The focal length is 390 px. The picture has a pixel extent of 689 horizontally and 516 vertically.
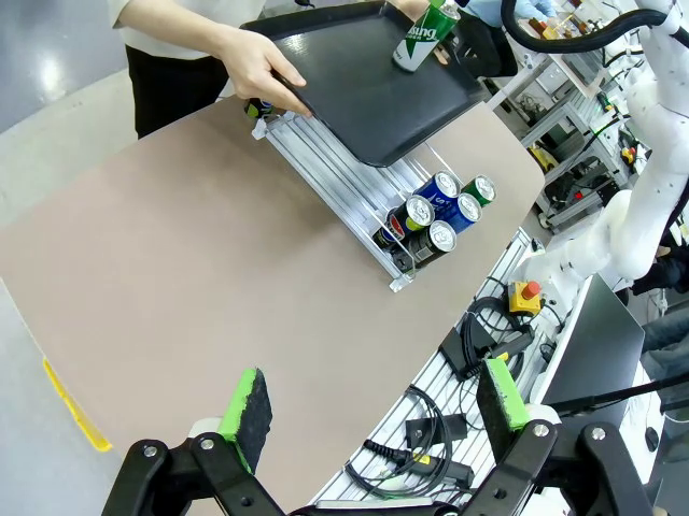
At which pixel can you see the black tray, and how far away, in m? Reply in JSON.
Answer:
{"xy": [365, 98], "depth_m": 0.561}

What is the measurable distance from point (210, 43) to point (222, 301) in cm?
36.6

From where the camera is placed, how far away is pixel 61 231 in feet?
1.523

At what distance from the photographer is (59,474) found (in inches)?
36.55

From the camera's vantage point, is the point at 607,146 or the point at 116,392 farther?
the point at 607,146

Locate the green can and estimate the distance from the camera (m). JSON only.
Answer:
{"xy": [423, 34], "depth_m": 0.530}

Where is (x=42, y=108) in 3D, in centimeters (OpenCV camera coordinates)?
(-142.0, -72.9, 133.1)

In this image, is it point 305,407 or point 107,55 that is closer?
point 305,407

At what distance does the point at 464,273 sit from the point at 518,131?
8.426 ft

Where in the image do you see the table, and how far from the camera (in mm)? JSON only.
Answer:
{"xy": [194, 278], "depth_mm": 529}

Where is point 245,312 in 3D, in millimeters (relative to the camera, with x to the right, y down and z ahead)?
(-141, 71, 545)

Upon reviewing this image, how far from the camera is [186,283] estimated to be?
523mm

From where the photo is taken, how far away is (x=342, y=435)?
0.537 meters

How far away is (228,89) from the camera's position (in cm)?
181.4

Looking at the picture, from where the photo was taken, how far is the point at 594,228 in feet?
2.779

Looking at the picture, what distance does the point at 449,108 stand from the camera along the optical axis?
25.57 inches

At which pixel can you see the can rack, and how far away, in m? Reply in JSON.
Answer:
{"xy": [323, 162], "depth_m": 0.692}

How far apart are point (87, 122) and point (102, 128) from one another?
92 mm

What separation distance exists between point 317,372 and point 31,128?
1.737 m

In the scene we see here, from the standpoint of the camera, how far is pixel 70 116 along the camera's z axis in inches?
54.58
